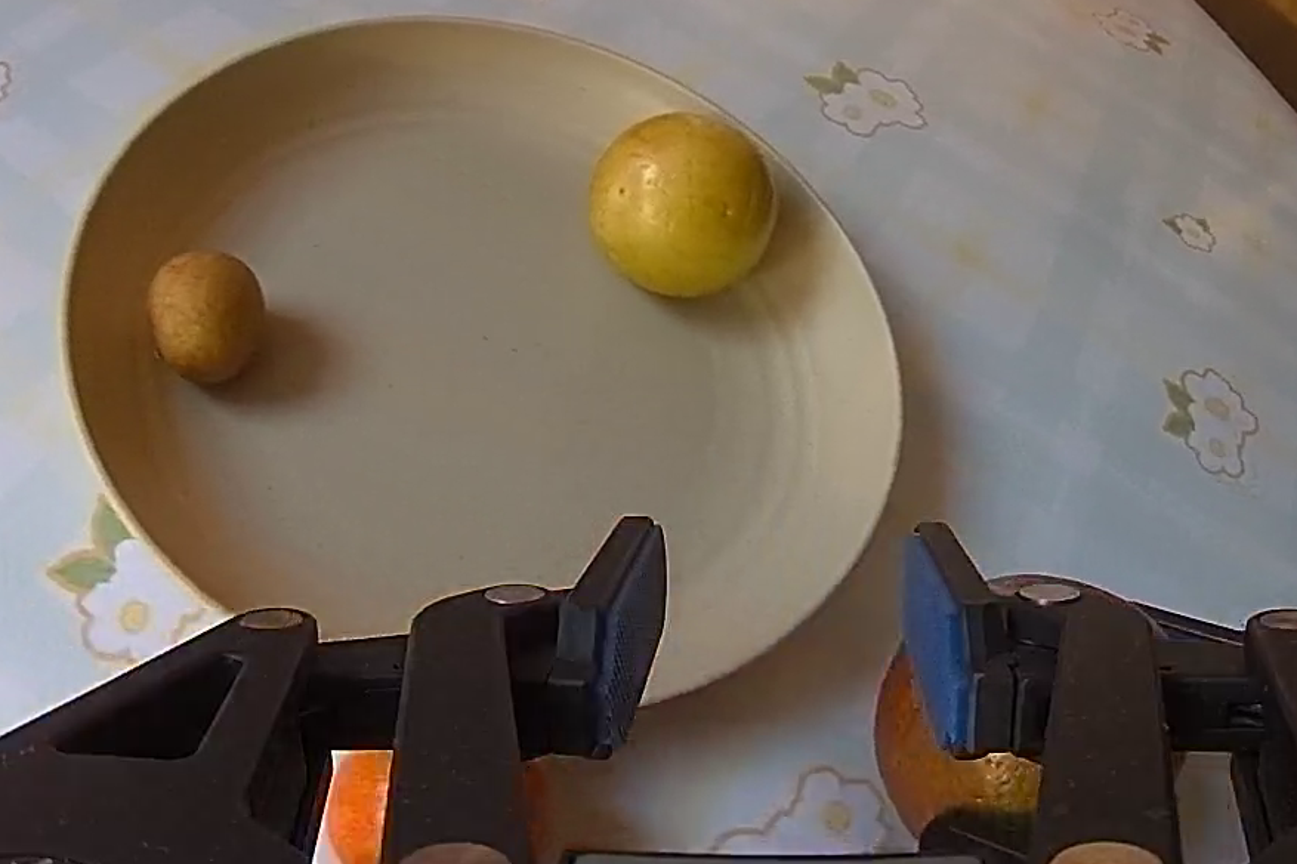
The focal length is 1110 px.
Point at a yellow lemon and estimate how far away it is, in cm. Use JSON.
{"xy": [682, 194], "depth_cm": 26.6}
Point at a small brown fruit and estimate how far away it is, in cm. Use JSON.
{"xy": [206, 306], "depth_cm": 21.0}
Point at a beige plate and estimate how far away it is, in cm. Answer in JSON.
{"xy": [451, 407], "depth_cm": 24.6}
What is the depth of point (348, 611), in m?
0.204
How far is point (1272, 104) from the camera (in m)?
0.533
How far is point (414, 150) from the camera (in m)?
0.289
